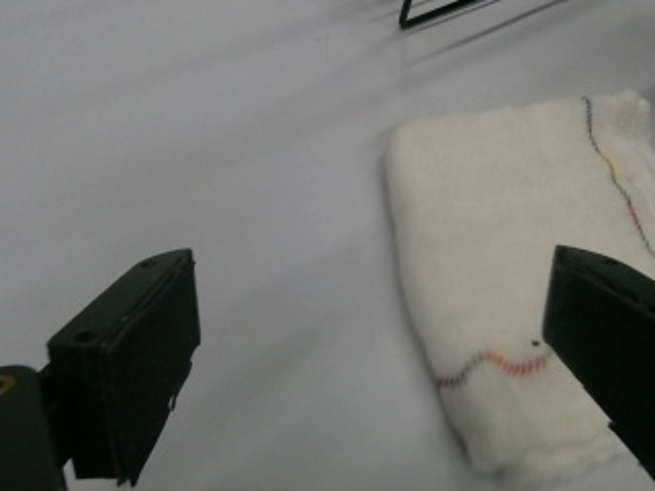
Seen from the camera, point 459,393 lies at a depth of 15.8 cm.
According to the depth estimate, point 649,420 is 7.3 cm from the camera.
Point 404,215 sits 19.2 cm from the camera.
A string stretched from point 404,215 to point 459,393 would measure 7.5 cm.
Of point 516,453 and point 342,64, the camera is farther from point 342,64.
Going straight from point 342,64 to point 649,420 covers 20.8 cm.
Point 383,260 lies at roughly 18.0 cm from the camera.
